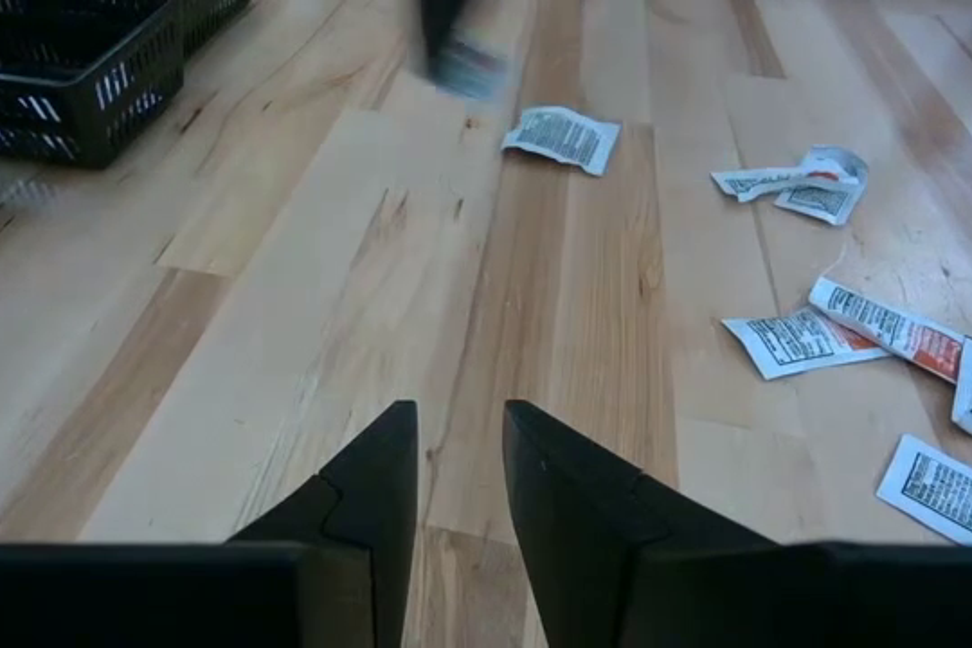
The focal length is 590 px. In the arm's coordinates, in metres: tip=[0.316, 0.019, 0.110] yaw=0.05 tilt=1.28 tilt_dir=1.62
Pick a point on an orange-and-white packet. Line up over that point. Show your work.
Orange-and-white packet: pixel (917, 339)
Where the gripper would land: (444, 634)
Offset right in the image ≈ 0.187 m
Offset up in the image ≈ 0.103 m
Image right, in the arm's axes = (cos(yaw), sin(yaw)) = (cos(0.05), sin(0.05)) = (0.999, 0.050)
Image up, in the arm's axes = (-sin(yaw), cos(yaw)) = (-0.050, 0.999)
Move = offset right × image right + offset up × image up = 0.187 × (0.999, 0.050) + 0.103 × (-0.050, 0.999) = (0.182, 0.112) m
Target = tip + move = (0.316, 0.019) + (0.182, 0.112) = (0.498, 0.131) m
Length of the move = √(0.182² + 0.112²) = 0.214 m
Lined up to begin with (within 0.02 m)? 0.214 ≥ 0.02, so no
